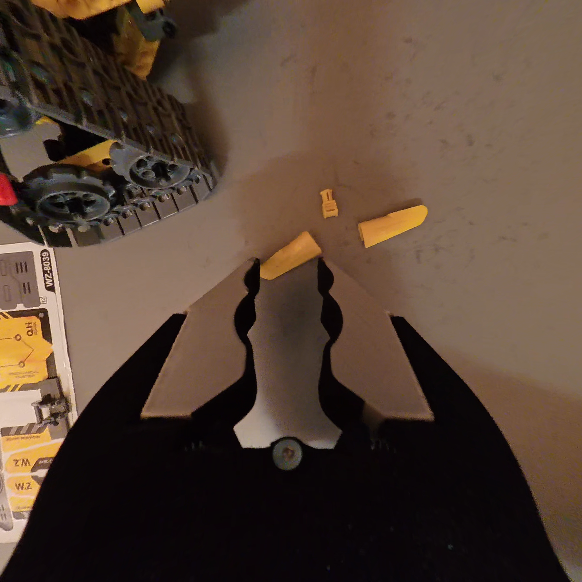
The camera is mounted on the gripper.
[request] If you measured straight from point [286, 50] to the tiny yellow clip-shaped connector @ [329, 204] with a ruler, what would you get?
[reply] 9.4 cm.
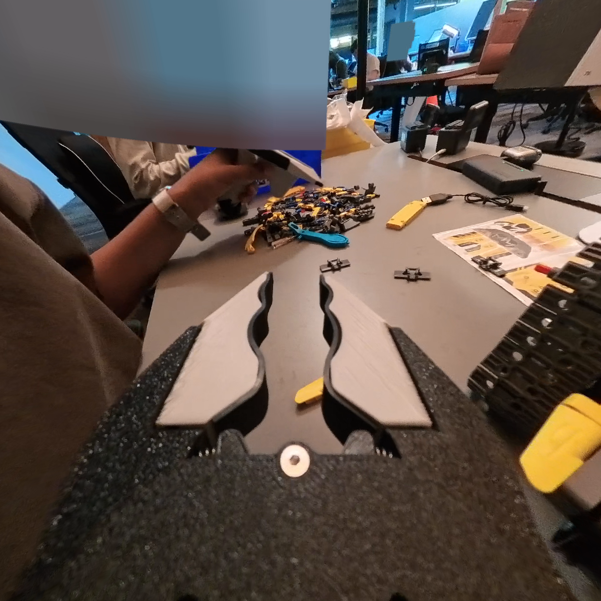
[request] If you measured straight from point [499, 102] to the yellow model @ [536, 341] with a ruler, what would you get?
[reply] 238.4 cm.
